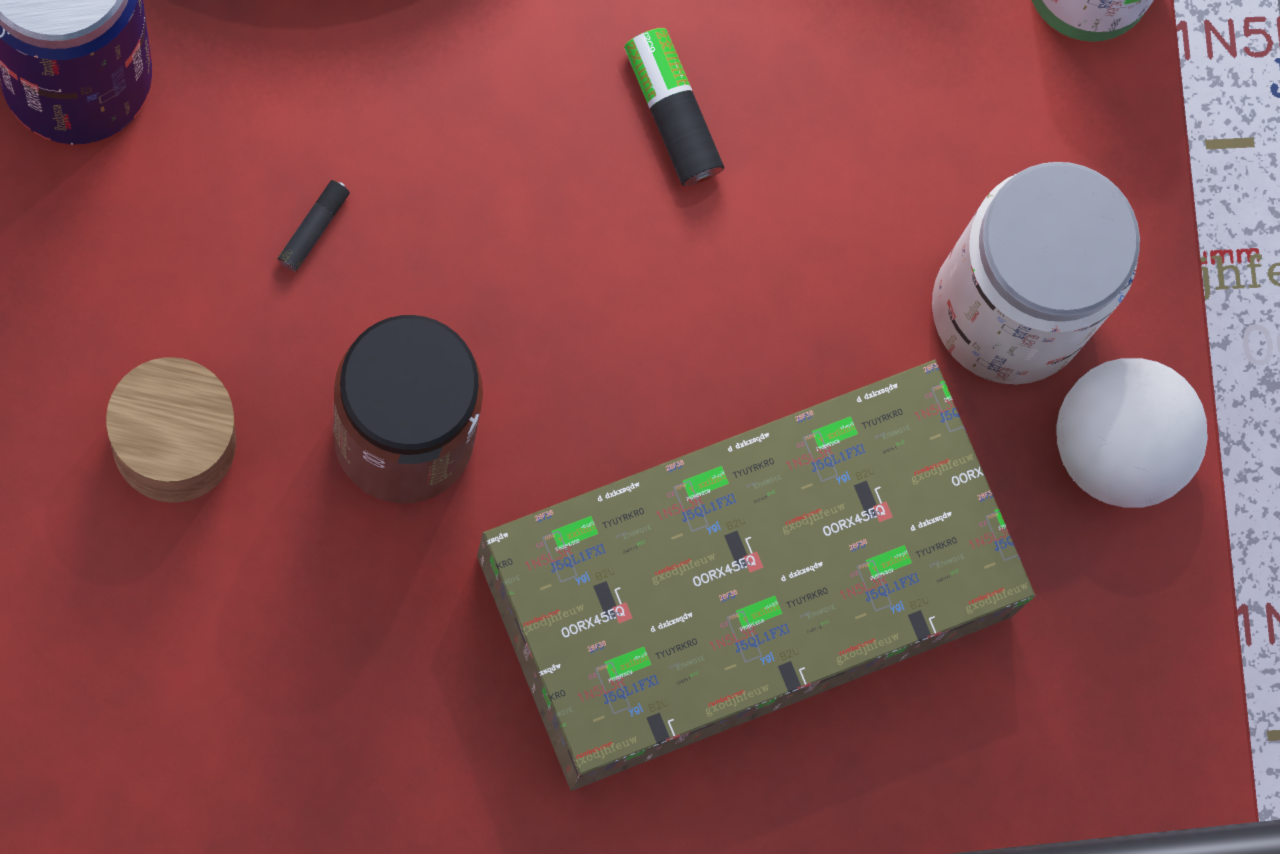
- What depth does the camera see the jar at (x=406, y=409) at?
Options: 5.07 meters | 2.87 meters | 1.63 meters
- 1.63 meters
- Distance between the jar at (x=406, y=409) and the battery at (x=313, y=225) please
Options: 0.15 meters | 0.26 meters | 0.09 meters
- 0.15 meters
- What's the distance from my viewpoint to the spot at pixel (x=94, y=57)?
Options: 0.73 meters | 1.09 meters | 1.63 meters | 0.48 meters
- 1.63 meters
- How long would a straight line from the spot at pixel (x=1185, y=210) to the spot at pixel (x=823, y=644) be?
Options: 0.48 meters | 1.41 meters | 0.28 meters | 0.83 meters
- 0.28 meters
